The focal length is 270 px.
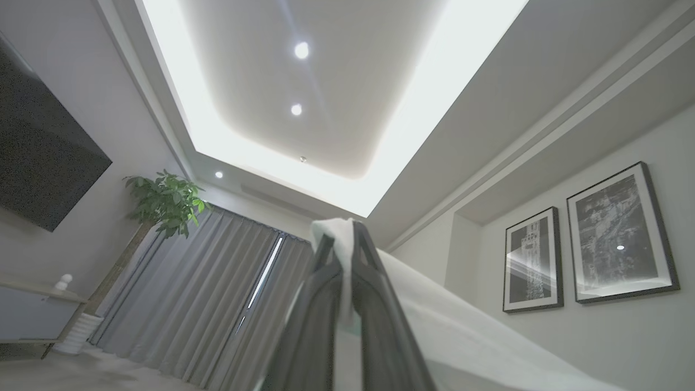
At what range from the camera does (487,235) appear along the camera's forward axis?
2247mm

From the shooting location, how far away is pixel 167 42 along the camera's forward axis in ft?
7.21

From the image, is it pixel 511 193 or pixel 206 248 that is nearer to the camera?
pixel 511 193

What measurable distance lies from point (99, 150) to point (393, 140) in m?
2.44

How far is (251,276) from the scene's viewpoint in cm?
353.6

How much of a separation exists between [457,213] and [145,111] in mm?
3066

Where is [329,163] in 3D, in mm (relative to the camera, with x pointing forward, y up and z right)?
(3044, 352, -203)

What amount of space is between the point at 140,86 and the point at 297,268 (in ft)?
8.66

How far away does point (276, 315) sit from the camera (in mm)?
3382

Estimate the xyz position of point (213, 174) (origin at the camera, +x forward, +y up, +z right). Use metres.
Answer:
(3.670, 0.288, -1.812)

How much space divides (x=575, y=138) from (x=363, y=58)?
1.39m

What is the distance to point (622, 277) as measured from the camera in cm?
112.4

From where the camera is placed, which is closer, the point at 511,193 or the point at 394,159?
the point at 511,193

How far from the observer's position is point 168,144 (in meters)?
3.07

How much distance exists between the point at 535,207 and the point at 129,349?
4.18m

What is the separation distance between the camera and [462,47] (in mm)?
1652

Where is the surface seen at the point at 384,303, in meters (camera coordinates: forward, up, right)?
(0.069, -0.028, 0.009)

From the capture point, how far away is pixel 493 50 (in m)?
1.50

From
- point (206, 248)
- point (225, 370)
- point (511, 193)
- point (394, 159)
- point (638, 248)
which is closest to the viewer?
point (638, 248)

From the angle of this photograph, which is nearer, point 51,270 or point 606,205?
point 606,205

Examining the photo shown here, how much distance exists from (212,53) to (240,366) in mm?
3275

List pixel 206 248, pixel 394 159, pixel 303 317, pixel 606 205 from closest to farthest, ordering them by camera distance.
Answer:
pixel 303 317, pixel 606 205, pixel 394 159, pixel 206 248

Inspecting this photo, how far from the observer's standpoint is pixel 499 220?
7.179ft
